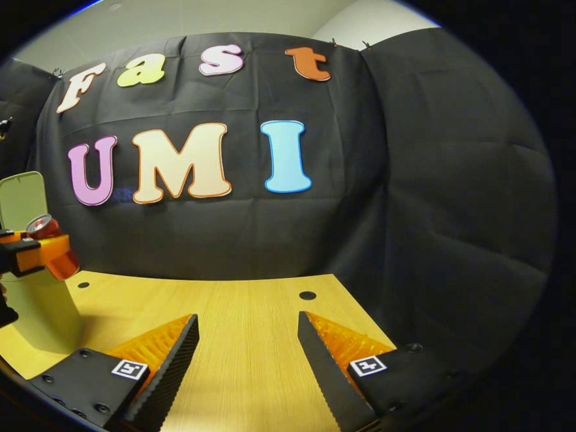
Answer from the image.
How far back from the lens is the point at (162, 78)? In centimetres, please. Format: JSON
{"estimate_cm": 57.9}
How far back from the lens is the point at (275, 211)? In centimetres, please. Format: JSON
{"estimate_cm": 74.8}
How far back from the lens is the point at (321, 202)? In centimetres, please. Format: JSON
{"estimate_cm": 77.4}
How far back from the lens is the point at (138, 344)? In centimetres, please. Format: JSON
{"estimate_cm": 7.9}
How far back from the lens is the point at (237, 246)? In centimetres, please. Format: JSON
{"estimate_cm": 73.1}
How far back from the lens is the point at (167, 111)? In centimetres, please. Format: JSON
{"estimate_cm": 61.9}
